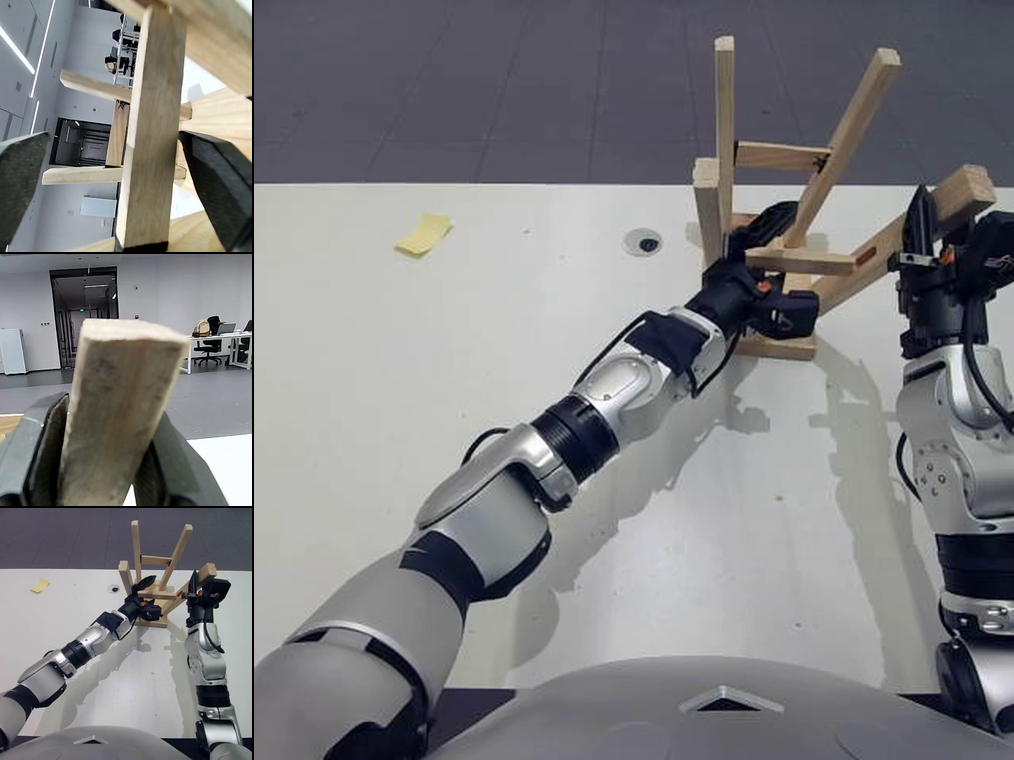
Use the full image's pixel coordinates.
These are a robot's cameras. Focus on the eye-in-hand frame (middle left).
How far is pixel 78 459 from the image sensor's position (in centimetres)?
6.3

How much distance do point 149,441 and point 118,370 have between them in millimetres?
25

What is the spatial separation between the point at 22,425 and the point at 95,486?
0.031 m

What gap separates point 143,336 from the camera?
58 millimetres

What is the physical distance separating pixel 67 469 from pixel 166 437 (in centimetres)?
3.2

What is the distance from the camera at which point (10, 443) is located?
0.058 meters

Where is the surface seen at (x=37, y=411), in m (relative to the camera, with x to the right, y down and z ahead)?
(-0.030, 0.011, 0.069)

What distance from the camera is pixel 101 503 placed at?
7.4 cm

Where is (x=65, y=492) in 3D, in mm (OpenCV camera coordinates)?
(-20, 37, 68)

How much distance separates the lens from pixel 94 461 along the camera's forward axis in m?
0.065

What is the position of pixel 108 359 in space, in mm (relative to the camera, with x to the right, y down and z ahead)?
(-5, -5, 56)

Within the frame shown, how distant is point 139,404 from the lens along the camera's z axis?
6.1cm

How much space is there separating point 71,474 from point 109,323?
0.049 metres

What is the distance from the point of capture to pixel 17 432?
2.41 inches

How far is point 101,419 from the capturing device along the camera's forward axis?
0.061 m

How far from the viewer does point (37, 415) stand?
67 millimetres

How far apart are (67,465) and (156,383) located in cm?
3.7
